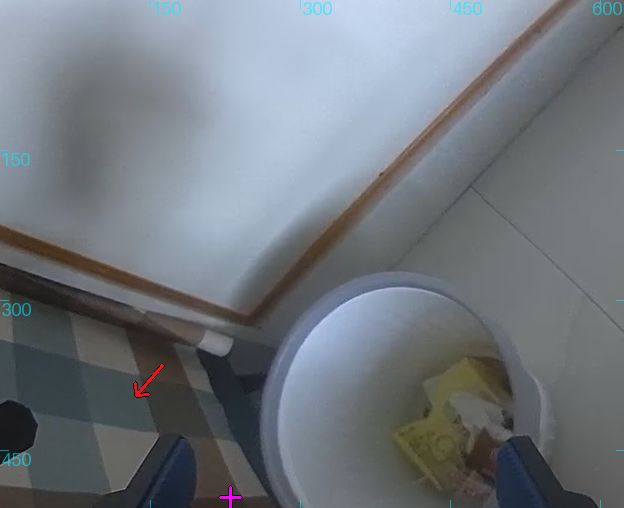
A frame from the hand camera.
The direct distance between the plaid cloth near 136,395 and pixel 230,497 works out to 0.121 meters.
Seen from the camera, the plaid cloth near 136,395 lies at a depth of 0.418 meters.
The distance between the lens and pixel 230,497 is 0.388 meters.
